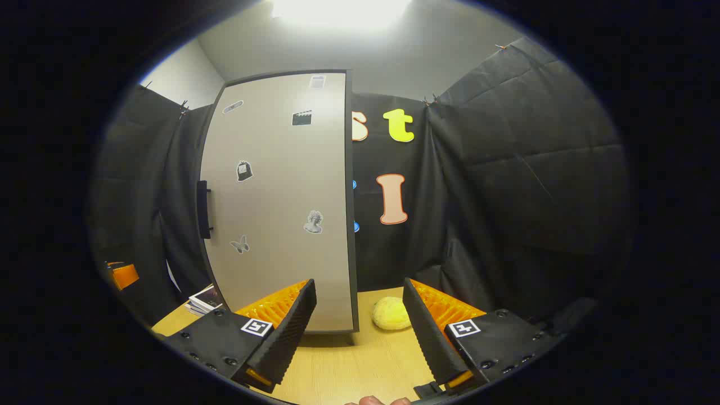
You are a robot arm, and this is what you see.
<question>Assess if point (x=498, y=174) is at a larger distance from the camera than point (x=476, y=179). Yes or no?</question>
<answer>No.</answer>
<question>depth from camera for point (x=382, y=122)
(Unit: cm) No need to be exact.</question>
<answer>97 cm.</answer>
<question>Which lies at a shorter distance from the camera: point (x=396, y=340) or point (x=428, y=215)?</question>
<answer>Point (x=396, y=340).</answer>
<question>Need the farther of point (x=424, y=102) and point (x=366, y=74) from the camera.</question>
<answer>Point (x=424, y=102).</answer>
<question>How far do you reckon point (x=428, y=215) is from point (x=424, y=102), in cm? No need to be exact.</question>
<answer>96 cm.</answer>
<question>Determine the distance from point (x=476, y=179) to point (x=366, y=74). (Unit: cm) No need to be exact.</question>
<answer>106 cm.</answer>
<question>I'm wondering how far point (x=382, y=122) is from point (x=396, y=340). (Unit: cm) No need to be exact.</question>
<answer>121 cm.</answer>
